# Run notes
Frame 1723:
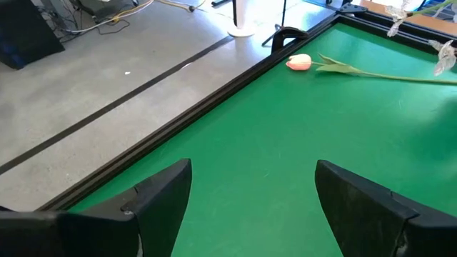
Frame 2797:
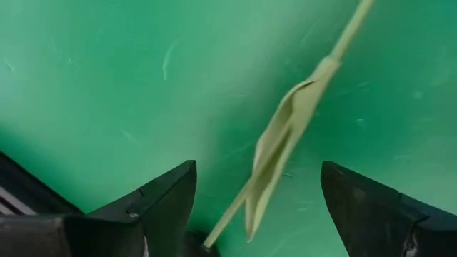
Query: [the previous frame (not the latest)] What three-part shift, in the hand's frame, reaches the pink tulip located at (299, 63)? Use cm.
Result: 13.8 centimeters to the right, 2.2 centimeters up, 42.4 centimeters forward
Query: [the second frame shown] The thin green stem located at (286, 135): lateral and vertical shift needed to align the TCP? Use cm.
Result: 1.8 centimeters to the right, 1.2 centimeters up
